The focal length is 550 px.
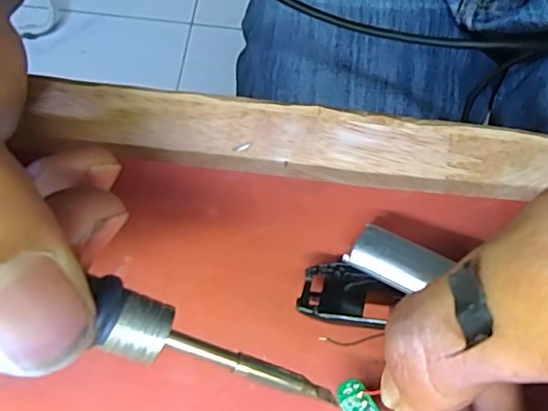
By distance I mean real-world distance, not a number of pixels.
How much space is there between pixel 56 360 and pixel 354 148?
9.6cm

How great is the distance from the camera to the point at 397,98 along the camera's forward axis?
297 millimetres

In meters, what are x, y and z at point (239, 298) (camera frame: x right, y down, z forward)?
(-0.008, 0.024, 0.143)

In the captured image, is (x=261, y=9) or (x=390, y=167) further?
(x=261, y=9)

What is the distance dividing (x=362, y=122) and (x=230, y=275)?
5.7 cm

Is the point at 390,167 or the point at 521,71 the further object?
the point at 521,71

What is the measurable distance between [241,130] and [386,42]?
17.1 cm

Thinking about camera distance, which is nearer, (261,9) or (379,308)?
(379,308)

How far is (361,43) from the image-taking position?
0.989 feet

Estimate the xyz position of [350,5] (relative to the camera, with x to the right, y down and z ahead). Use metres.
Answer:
(0.044, -0.111, 0.310)

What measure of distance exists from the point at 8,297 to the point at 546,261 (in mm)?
74

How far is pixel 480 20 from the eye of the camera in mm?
317

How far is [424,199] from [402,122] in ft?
0.088

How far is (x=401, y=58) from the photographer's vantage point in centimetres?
30.3

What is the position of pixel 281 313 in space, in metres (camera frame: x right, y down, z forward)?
(0.002, 0.028, 0.140)

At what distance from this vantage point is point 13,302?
0.086 meters

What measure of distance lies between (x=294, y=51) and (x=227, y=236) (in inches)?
7.37

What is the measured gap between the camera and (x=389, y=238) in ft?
0.426

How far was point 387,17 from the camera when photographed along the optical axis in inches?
12.20

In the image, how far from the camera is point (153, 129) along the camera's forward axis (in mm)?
170

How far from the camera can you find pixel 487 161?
148mm
